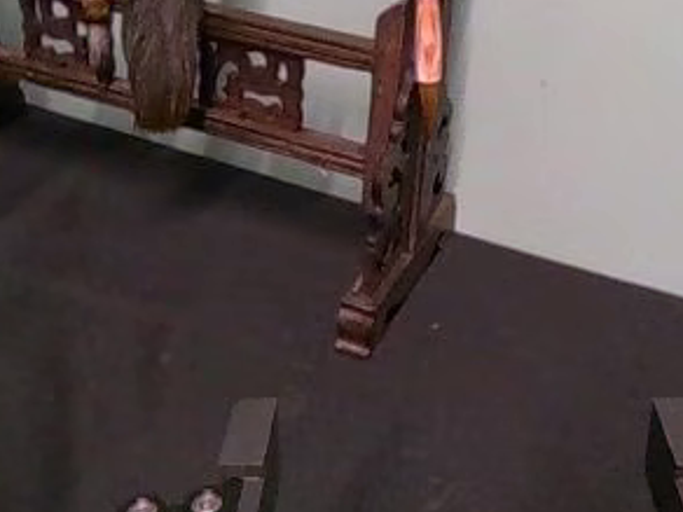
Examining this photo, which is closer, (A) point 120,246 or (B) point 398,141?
(B) point 398,141

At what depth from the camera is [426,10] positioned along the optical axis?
31.3cm

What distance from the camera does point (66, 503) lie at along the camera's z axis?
297 millimetres

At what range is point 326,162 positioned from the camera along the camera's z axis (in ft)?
1.235

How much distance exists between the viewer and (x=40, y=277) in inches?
15.39

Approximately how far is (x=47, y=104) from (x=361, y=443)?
0.294 metres

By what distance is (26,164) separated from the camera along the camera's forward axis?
1.532 feet

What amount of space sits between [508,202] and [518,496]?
0.150 metres

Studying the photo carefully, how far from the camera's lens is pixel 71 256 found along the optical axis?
0.404m

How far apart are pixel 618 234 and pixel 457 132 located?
84 millimetres

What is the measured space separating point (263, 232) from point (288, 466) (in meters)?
0.141

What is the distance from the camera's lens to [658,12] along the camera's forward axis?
33.9 cm

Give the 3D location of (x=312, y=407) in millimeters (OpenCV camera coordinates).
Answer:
(-9, 52, 334)

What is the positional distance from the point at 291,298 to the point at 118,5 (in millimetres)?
141

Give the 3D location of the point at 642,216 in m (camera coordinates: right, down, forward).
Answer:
(0.128, -0.017, 0.385)

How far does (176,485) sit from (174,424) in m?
0.027

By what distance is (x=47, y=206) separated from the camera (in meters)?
0.435

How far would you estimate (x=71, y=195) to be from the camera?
446 millimetres

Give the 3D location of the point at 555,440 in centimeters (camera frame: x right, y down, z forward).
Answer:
(7.5, 6.3, 32.4)

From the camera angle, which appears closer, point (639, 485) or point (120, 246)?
point (639, 485)
